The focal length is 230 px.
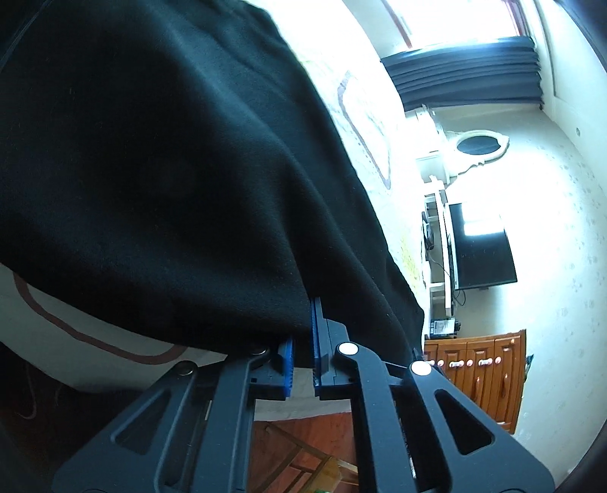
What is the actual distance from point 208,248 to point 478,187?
8.727 ft

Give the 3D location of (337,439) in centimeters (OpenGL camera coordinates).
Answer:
(19.4, -108.1, -96.0)

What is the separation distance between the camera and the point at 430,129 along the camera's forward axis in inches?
81.63

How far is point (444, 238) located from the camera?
1.567 m

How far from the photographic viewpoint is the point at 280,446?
1.895ft

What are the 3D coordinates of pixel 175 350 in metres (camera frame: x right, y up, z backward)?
(-0.060, -0.049, -0.091)

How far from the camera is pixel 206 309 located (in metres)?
0.077

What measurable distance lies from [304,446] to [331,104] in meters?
0.924

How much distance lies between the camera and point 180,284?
2.91 inches

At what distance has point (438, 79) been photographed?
1991 mm

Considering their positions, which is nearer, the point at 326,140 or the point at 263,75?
the point at 263,75

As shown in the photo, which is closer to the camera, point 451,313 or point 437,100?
point 451,313

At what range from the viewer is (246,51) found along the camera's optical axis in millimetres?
110

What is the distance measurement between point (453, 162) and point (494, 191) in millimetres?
571

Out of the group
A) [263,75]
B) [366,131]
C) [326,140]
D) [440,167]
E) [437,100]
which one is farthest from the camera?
[437,100]

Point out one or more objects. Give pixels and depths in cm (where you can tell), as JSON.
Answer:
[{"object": "dark television screen", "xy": [482, 247], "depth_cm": 141.4}, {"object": "wooden cabinet", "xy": [478, 376], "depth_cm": 90.2}, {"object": "oval mirror", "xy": [478, 146]}]

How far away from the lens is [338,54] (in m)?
0.327

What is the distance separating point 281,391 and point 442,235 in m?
1.879
